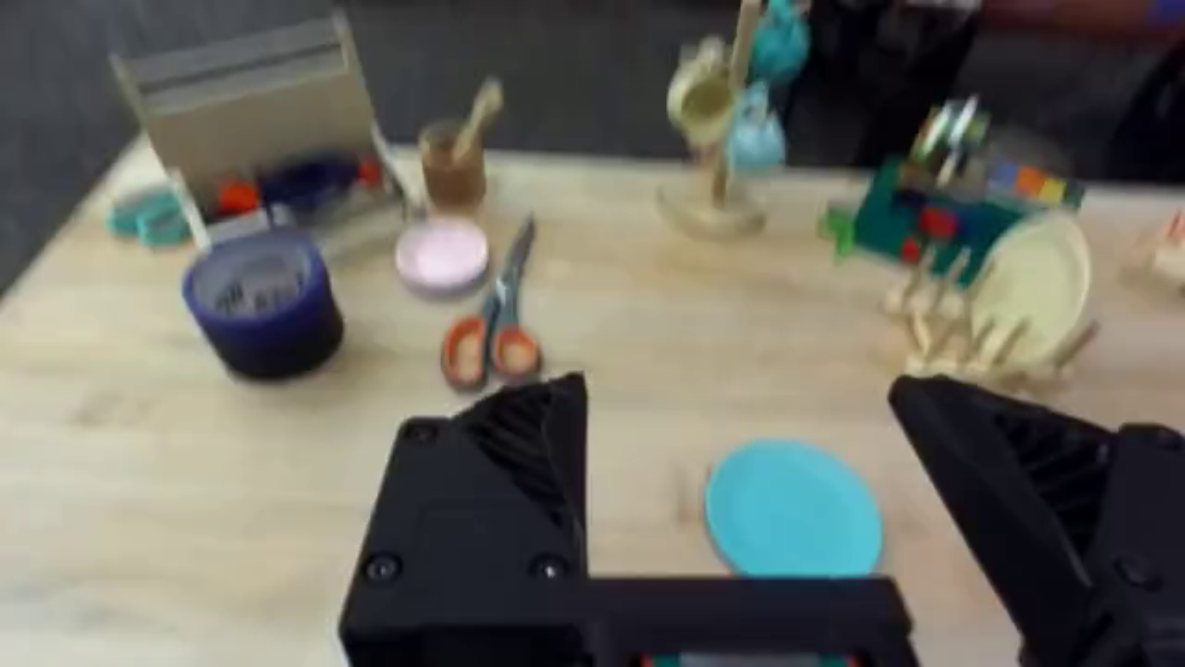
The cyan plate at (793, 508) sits 0.453 m from the camera.
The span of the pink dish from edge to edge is 0.082 m.
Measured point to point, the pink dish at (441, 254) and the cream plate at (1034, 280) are 0.472 m apart.
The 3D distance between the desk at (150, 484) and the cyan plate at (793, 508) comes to 0.435 m.
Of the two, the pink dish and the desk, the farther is the pink dish.
